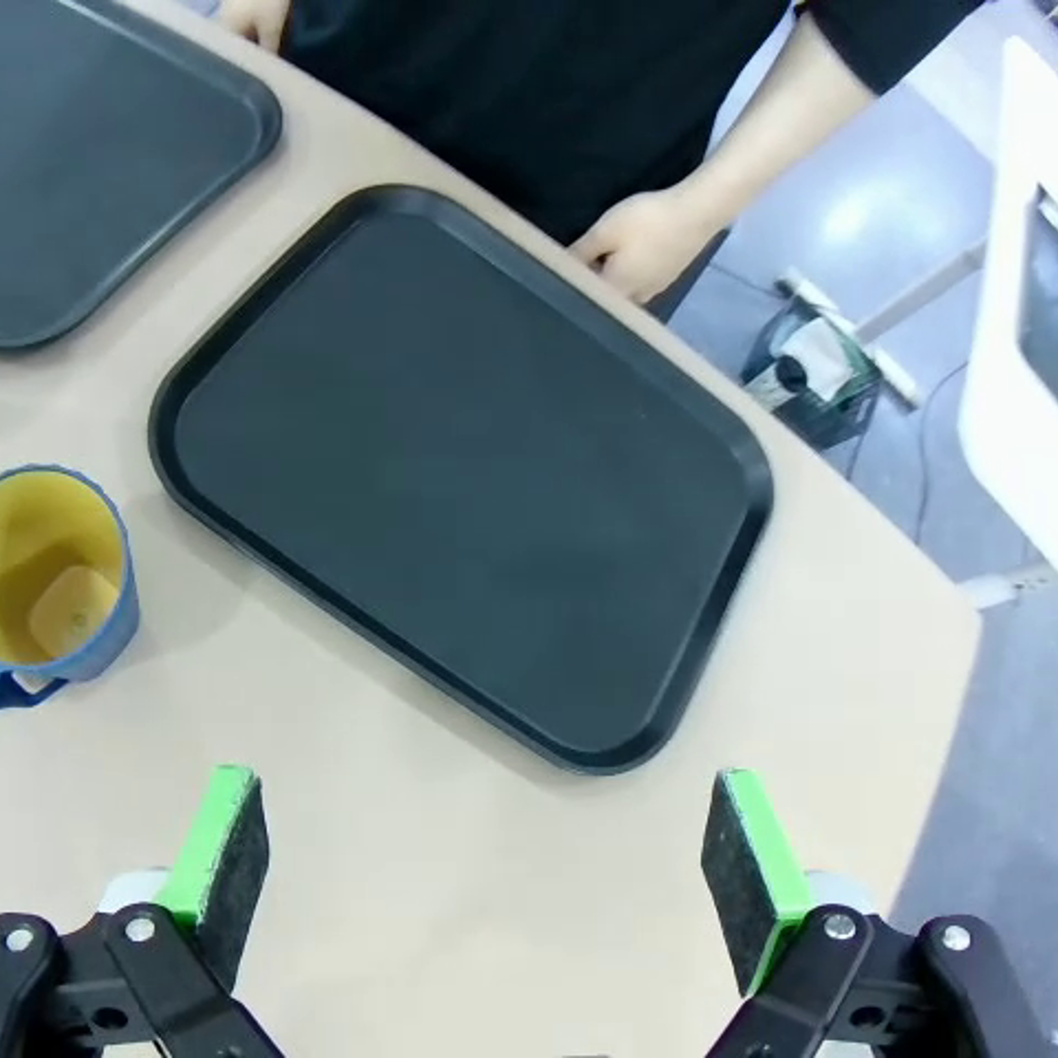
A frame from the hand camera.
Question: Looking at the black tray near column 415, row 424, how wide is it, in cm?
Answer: 34.1

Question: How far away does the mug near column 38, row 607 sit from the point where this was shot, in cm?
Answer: 35.2

